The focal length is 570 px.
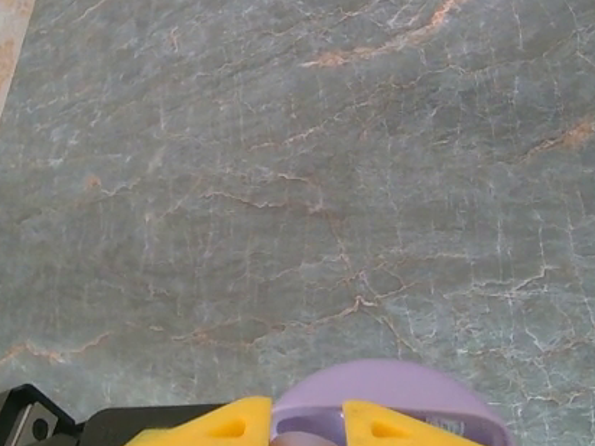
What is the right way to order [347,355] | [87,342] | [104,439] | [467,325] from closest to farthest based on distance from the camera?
[104,439], [467,325], [347,355], [87,342]

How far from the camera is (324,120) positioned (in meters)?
0.373

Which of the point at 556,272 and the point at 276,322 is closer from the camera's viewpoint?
the point at 556,272

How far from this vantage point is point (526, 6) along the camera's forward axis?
1.032 ft

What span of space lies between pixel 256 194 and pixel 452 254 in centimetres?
14.5

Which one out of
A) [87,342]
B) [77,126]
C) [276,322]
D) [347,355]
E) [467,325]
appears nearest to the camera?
[467,325]

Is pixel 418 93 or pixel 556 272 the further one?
pixel 418 93

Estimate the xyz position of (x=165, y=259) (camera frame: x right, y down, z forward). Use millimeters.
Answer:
(-99, 27, 428)

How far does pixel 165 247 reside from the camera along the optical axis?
43.0 centimetres

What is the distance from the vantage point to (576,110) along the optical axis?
0.291 meters

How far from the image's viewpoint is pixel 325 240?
0.358 m

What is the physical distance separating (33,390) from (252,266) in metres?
0.230

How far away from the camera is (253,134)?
0.403m

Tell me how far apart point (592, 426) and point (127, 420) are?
9.00 inches

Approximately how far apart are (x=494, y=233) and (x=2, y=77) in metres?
0.599

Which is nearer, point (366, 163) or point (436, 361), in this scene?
point (436, 361)

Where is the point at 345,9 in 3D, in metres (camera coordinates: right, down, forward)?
(0.033, -0.145, 0.379)

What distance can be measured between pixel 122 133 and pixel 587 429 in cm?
39.8

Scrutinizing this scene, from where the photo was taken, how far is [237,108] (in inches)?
16.35

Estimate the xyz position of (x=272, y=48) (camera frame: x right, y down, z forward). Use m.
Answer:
(-0.018, -0.127, 0.407)

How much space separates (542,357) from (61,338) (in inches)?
14.78

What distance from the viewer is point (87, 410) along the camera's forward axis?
445 millimetres

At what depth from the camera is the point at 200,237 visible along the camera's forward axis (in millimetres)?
413
